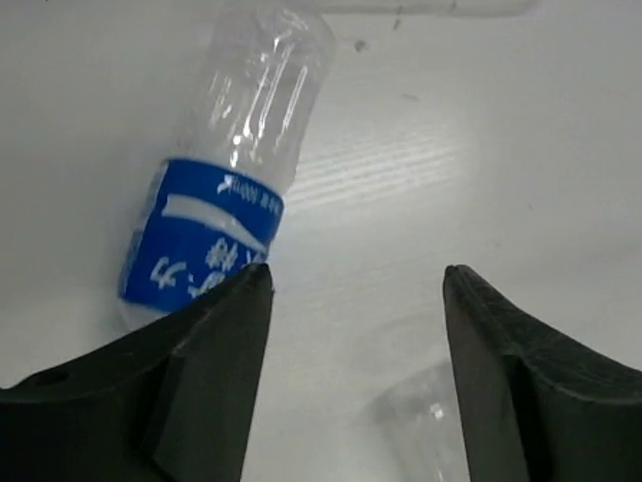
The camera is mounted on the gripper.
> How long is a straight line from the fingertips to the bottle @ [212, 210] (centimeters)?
11.8cm
